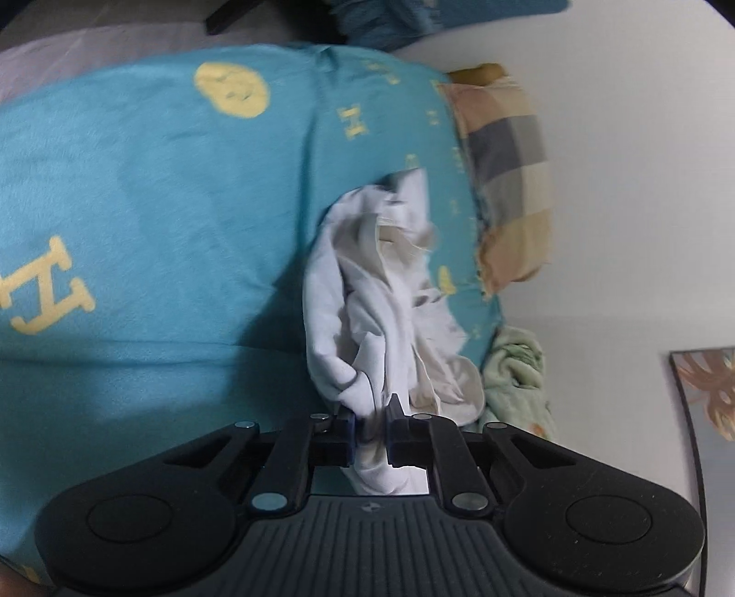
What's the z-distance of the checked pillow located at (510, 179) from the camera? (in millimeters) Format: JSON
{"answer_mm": 921}
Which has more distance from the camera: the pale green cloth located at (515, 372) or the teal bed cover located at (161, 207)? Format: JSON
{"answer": "pale green cloth"}
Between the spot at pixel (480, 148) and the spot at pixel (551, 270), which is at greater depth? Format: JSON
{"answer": "spot at pixel (551, 270)"}
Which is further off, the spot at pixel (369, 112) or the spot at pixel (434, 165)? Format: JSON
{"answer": "spot at pixel (434, 165)"}
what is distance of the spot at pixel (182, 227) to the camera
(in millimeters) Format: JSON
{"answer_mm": 171}
